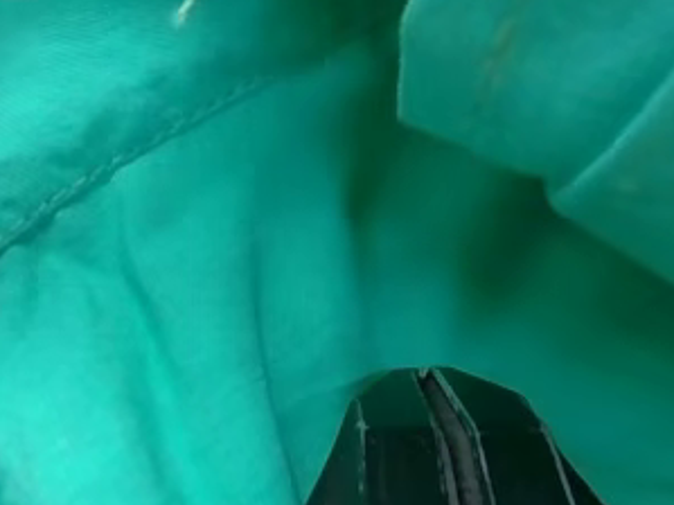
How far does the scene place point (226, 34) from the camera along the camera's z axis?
0.10 m

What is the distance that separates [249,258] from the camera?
92mm

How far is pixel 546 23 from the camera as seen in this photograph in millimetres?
64

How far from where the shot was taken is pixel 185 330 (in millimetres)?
87

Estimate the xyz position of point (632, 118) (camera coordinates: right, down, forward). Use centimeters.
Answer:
(2.1, -0.9, 6.4)

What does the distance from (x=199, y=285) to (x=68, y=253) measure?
13 mm

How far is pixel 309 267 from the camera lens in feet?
0.31

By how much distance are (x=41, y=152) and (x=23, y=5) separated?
14 millimetres

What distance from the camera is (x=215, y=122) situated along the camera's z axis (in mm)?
96

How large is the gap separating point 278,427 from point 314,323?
1.2 centimetres

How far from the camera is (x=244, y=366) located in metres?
0.09

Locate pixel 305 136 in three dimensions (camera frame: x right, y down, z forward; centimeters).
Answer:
(-0.4, -1.3, 9.9)

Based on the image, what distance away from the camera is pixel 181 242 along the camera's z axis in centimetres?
9.0

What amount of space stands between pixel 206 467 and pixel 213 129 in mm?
36

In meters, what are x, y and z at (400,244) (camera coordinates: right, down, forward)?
(0.007, -0.001, 0.098)

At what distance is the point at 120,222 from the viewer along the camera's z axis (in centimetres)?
9.0

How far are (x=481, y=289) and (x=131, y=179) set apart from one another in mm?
39

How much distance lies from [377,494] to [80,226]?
0.04 m
